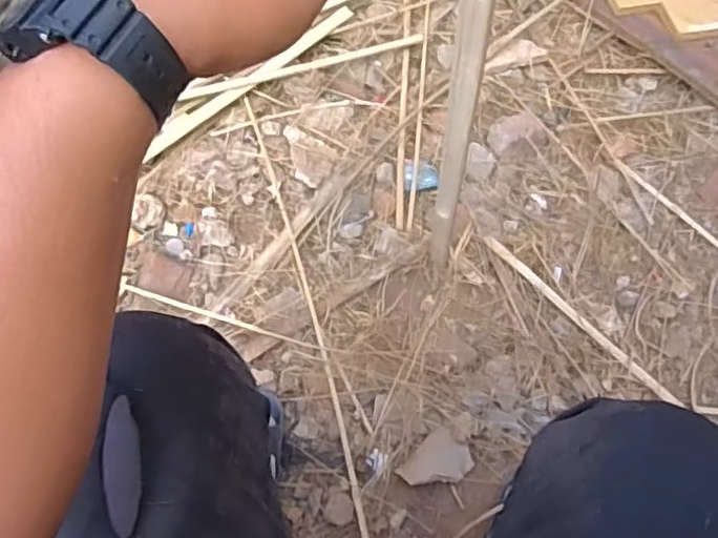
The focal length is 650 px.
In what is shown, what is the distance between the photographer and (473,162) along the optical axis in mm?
1030

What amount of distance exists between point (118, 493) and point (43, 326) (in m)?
0.210

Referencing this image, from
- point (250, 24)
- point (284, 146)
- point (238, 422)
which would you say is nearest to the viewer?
point (250, 24)

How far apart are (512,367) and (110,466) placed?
0.621 meters

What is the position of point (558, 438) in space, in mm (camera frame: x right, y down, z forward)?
(145, 123, 469)

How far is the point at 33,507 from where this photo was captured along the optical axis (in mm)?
238

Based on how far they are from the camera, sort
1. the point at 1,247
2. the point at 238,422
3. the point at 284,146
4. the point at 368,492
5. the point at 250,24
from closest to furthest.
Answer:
1. the point at 1,247
2. the point at 250,24
3. the point at 238,422
4. the point at 368,492
5. the point at 284,146

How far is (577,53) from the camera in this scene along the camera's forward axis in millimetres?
1113

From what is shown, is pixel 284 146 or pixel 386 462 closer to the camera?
pixel 386 462

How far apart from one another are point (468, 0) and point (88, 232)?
389 mm

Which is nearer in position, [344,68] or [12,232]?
[12,232]

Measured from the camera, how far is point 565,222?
39.75 inches

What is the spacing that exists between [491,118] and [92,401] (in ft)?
3.100

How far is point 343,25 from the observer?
1122 millimetres

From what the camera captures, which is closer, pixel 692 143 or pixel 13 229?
pixel 13 229

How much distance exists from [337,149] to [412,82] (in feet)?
0.604

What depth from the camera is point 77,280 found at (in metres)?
0.230

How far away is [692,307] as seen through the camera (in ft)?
3.071

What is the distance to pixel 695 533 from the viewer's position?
377 mm

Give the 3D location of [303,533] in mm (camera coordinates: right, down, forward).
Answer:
(-68, 327, 798)

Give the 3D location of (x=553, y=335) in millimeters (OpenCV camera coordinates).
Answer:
(278, 95, 920)

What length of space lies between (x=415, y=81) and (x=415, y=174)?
0.185 meters

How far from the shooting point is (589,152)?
103.5 centimetres
